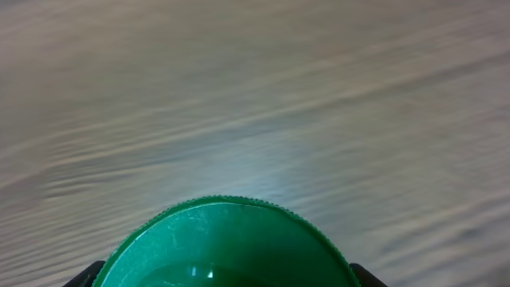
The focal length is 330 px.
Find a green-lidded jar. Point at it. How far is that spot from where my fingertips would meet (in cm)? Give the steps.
Where the fingertips would meet: at (230, 280), depth ≈ 9.5 cm
Green-lidded jar: at (228, 274), depth ≈ 7.5 cm
Forward = object depth − fingertip depth = 7.5 − 9.5 = -2.0 cm
Right of the fingertips ≈ 0.0 cm
Down from the fingertips ≈ -0.9 cm
Distance = √(forward² + right² + down²) = √((-2.0)² + 0.0² + (-0.9)²) = 2.2 cm
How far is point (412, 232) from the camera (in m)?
0.180
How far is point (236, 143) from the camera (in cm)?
20.6
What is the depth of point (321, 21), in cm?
22.7
